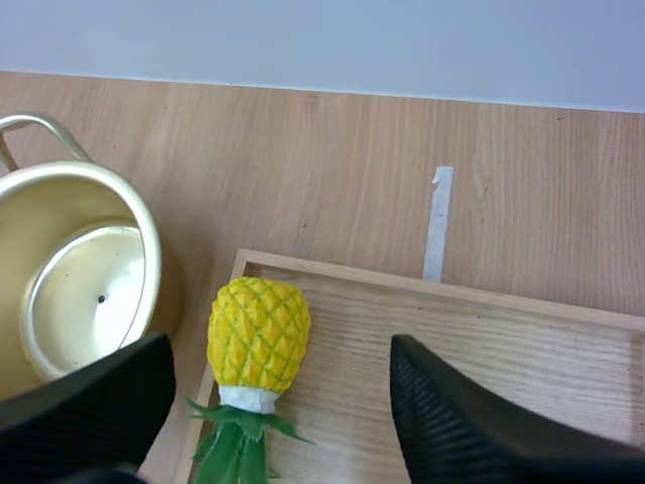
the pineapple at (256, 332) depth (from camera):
20.4 centimetres
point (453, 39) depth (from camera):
24.8 centimetres
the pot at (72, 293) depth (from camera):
29.5 centimetres
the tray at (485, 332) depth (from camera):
24.0 centimetres
